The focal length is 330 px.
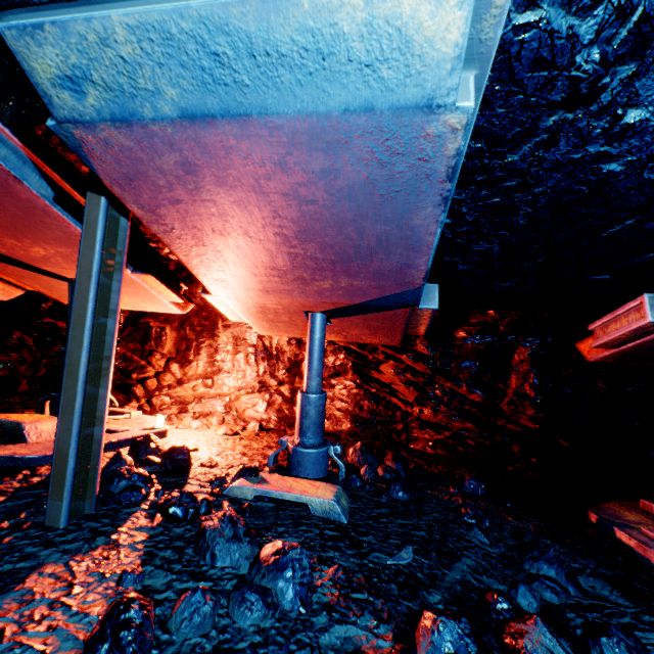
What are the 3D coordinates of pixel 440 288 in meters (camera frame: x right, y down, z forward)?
(0.94, -0.32, 2.71)

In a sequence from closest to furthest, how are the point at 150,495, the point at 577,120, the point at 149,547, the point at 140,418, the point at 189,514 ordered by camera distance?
the point at 577,120, the point at 149,547, the point at 189,514, the point at 150,495, the point at 140,418

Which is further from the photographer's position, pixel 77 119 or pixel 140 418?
pixel 140 418

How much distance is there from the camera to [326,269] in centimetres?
212

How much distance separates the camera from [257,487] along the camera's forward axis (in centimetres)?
224

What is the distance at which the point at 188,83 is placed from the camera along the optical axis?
1.15 m

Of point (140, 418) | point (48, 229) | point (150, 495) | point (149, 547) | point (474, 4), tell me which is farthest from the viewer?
point (140, 418)

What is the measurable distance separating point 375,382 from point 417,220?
384cm

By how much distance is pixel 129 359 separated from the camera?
5730mm

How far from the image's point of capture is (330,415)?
5.12m

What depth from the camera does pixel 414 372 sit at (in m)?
4.96

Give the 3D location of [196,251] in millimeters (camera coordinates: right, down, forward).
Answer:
(-853, -492, 2141)

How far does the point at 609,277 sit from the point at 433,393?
290 centimetres

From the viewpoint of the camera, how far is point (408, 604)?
1495mm

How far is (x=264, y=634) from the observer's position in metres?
1.22

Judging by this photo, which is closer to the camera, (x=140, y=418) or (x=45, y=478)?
(x=45, y=478)

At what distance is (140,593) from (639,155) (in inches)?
112

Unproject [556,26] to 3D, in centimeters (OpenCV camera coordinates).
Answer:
(77, -101, 110)

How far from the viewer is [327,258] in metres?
2.00

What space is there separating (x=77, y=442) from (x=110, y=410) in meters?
2.79

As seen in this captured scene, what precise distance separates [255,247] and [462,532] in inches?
91.7

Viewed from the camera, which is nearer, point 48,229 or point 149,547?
point 149,547

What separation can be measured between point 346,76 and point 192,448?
332cm
